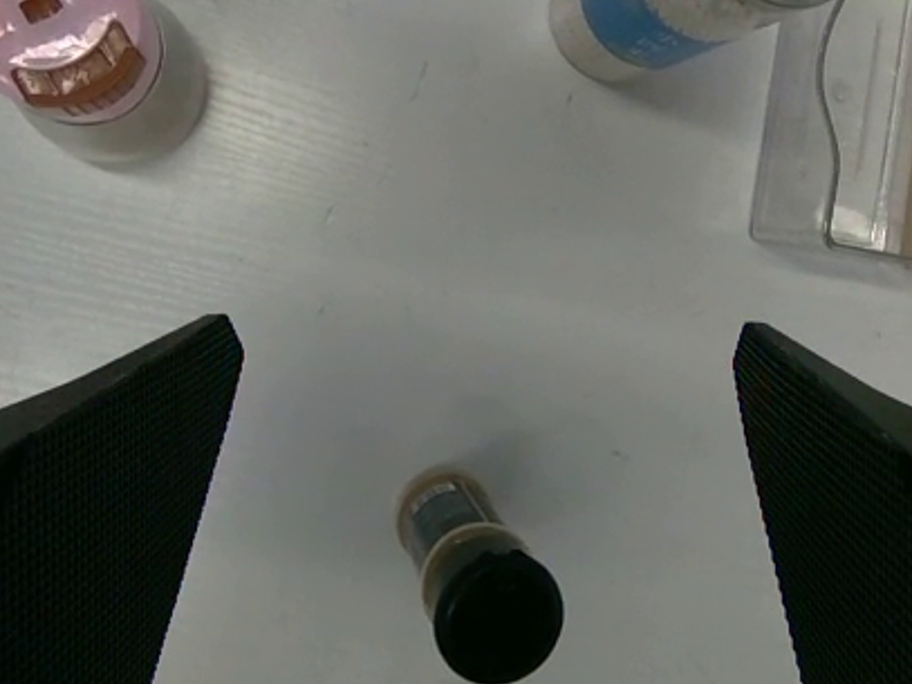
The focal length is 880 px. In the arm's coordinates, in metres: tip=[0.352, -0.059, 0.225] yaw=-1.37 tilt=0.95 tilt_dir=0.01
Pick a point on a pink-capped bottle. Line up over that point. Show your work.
Pink-capped bottle: pixel (61, 57)
Going straight down, the gripper lands at: (368, 293)
Gap right in the picture ≈ -0.092 m
Gap up in the picture ≈ 0.065 m
Picture right, in the arm's axes = (cos(yaw), sin(yaw)) = (cos(-1.37), sin(-1.37)) = (0.199, -0.980)
Picture up, in the arm's axes = (-sin(yaw), cos(yaw)) = (0.980, 0.199)
Move = gap right × picture right + gap up × picture up = -0.092 × (0.199, -0.980) + 0.065 × (0.980, 0.199) = (0.045, 0.103) m
Goal = tip + move = (0.352, -0.059) + (0.045, 0.103) = (0.397, 0.044) m
Distance to move = √(0.045² + 0.103²) = 0.112 m
Lined up already (within 0.02 m)? 0.112 ≥ 0.02, so no
